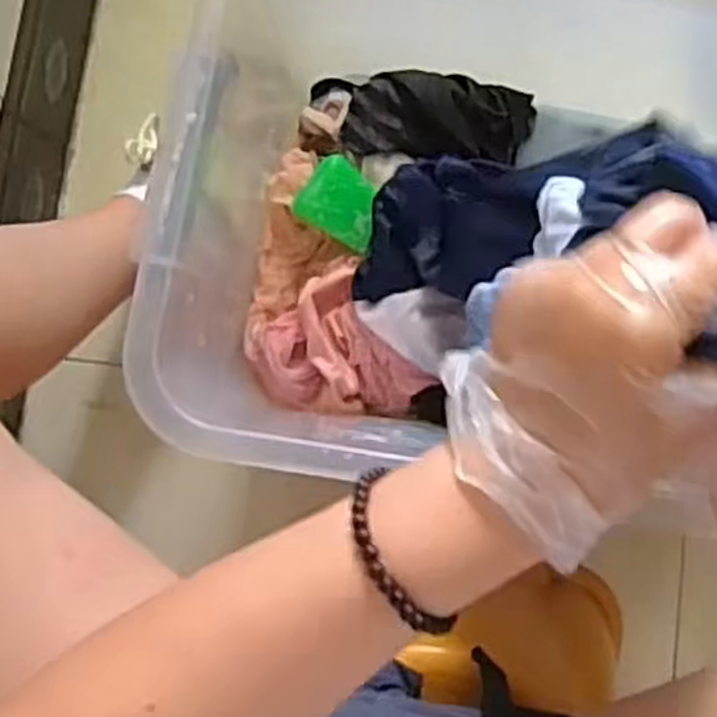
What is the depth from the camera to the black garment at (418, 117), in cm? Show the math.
Edges: (304, 114), (537, 119)
True span parallel to the image plane: about 19.5 cm
Apparent span = sqrt((537 - 304)^2 + (119 - 114)^2) = 233 px
Focal length: about 930 px
Distance from the camera = focal length * true span / apparent span = 930 * 19.5 / 233 = 77.8 cm
